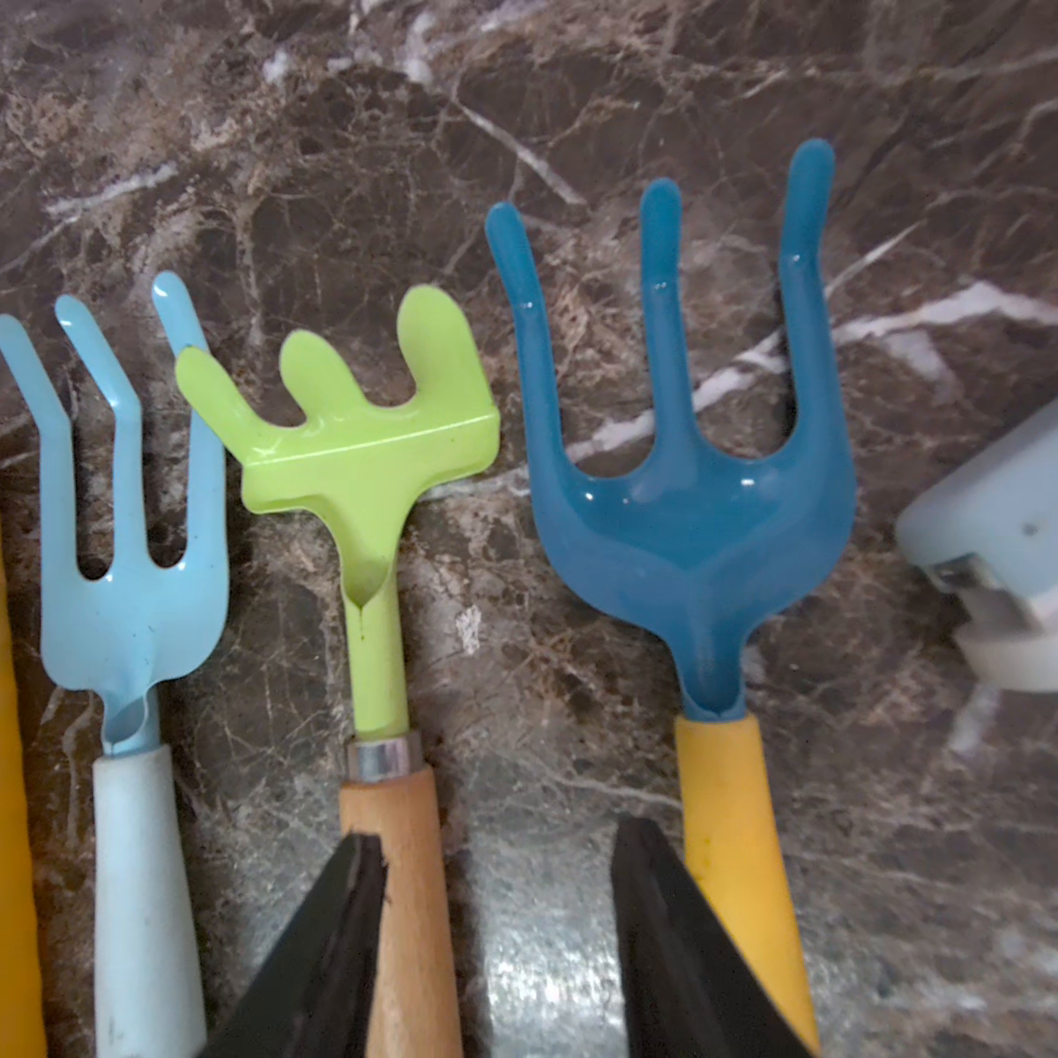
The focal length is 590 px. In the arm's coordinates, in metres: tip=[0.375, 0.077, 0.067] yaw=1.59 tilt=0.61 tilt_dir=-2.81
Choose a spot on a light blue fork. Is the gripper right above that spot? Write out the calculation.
Light blue fork: pixel (132, 626)
Where the gripper would land: (530, 774)
Error right in the image ~ -0.108 m
Error up in the image ~ 0.033 m
Image right, in the arm's axes = (cos(yaw), sin(yaw)) = (cos(1.59), sin(1.59)) = (-0.019, 1.000)
Image up, in the arm's axes = (-sin(yaw), cos(yaw)) = (-1.000, -0.019)
Move = error right * image right + error up * image up = -0.108 * (-0.019, 1.000) + 0.033 * (-1.000, -0.019) = (-0.031, -0.109) m
New position = tip + move = (0.375, 0.077) + (-0.031, -0.109) = (0.344, -0.032) m
Distance to move = sqrt((-0.031)**2 + (-0.109)**2) = 0.113 m
Lined up (within 0.02 m)? 0.113 >= 0.02, so no
